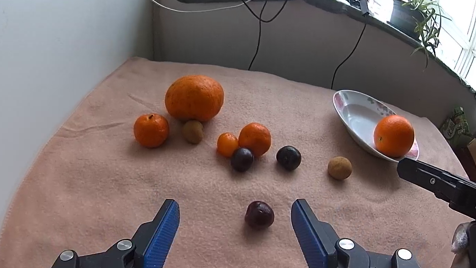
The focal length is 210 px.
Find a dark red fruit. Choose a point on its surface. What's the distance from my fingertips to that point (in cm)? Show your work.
Where the fingertips would meet: at (235, 202), depth ~ 13.1 cm
Dark red fruit: at (258, 215), depth ~ 16.5 cm
Ahead = object depth - fingertip depth = 16.5 - 13.1 = 3.4 cm
Right of the fingertips ~ 1.9 cm
Down from the fingertips ~ 2.0 cm
Distance = sqrt(ahead**2 + right**2 + down**2) = sqrt(3.4**2 + 1.9**2 + 2.0**2) = 4.4 cm
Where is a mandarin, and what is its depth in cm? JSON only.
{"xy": [151, 130], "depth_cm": 21.0}
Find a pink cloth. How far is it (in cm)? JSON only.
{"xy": [101, 193], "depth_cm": 16.9}
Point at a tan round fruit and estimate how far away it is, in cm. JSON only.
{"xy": [339, 168], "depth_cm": 21.8}
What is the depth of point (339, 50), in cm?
47.3
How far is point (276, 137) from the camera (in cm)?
26.6
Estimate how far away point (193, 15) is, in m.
0.43
